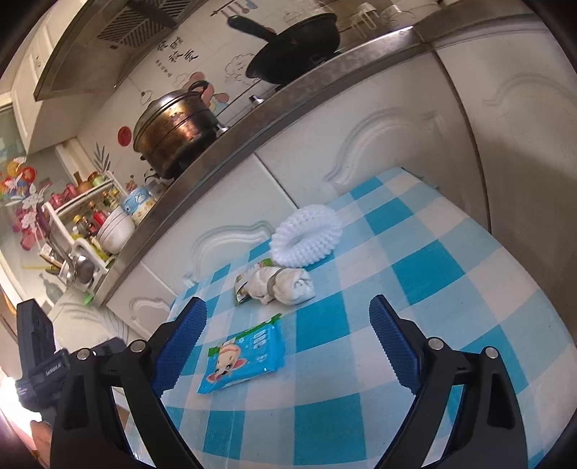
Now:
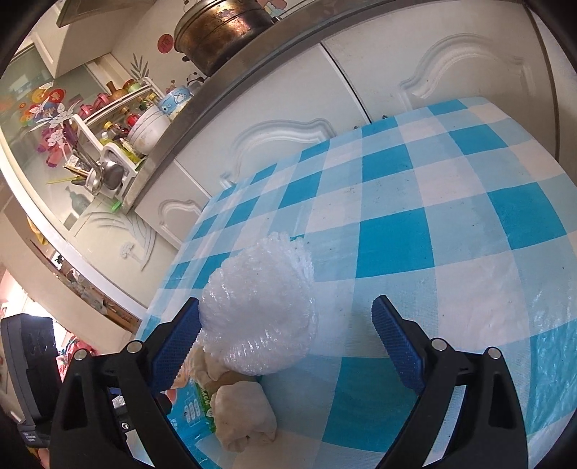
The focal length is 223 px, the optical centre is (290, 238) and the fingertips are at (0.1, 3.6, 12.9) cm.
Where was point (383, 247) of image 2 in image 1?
[313, 327]
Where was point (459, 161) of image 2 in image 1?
[370, 243]
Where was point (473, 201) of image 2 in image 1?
[380, 275]
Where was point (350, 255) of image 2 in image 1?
[291, 337]
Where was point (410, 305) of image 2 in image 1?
[336, 363]
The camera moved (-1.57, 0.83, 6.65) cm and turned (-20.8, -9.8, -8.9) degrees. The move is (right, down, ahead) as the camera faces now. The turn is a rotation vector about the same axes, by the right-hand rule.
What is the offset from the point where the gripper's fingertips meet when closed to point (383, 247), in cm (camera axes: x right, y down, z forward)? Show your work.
In image 1: (313, 327)
Lens distortion: too large to triangulate
Depth by eye ≈ 15.3 cm
Right of the camera ≈ 6.8 cm
Down from the camera ≈ 0.6 cm
Offset = (right, down, depth) − fingertips = (6.8, 0.6, 15.3) − (0.1, 3.6, 12.9) = (6.7, -3.0, 2.4) cm
Would closing now pinch that exact spot? no
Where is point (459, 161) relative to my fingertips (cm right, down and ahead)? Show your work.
In image 1: (370, 243)
Lens distortion: too large to triangulate
Depth by eye ≈ 15.2 cm
Right of the camera ≈ 15.6 cm
Down from the camera ≈ -7.1 cm
Offset = (right, down, depth) − fingertips = (15.6, -7.1, 15.2) − (0.1, 3.6, 12.9) = (15.5, -10.7, 2.3) cm
Would closing now pinch that exact spot? no
